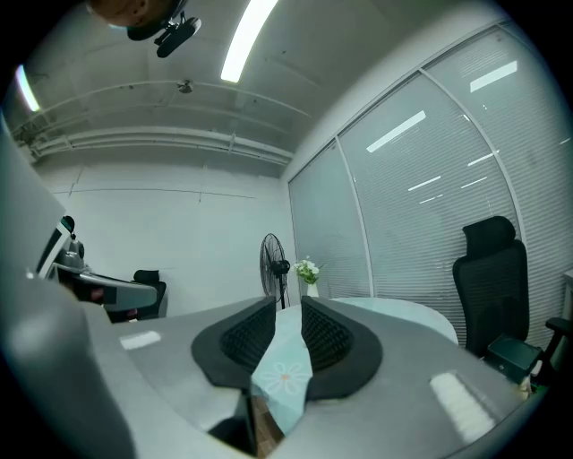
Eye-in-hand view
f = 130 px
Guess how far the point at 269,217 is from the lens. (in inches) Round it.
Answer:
86 in
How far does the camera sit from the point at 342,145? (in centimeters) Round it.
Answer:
126 cm
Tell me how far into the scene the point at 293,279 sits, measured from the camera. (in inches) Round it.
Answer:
76 in
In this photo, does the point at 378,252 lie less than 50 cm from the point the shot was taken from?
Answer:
no
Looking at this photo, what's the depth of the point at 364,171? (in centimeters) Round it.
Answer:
106 cm
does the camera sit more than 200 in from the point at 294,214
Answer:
no
